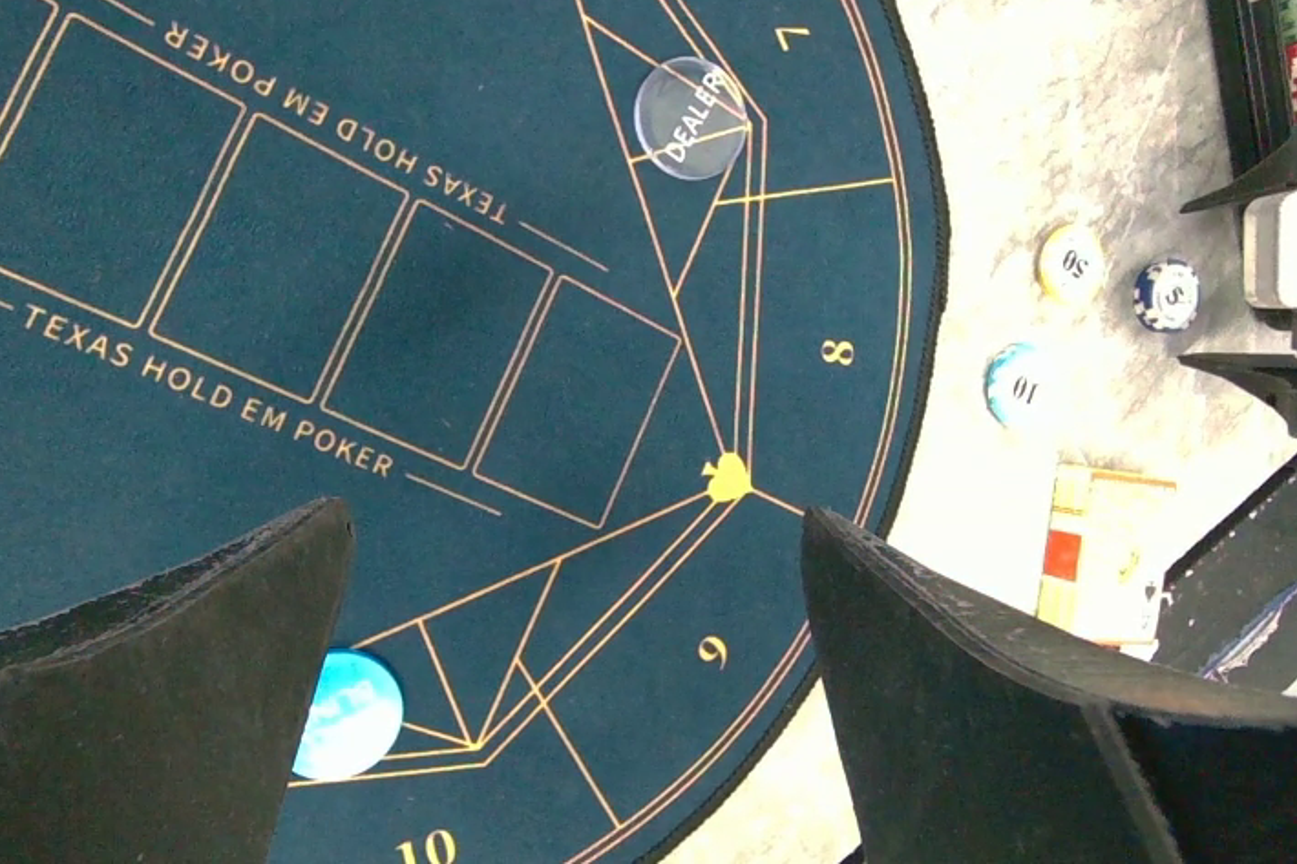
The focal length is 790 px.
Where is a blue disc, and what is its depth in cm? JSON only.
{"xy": [357, 704], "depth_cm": 30.2}
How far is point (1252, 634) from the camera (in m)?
0.475
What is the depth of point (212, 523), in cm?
28.7
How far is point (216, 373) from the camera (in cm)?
28.4
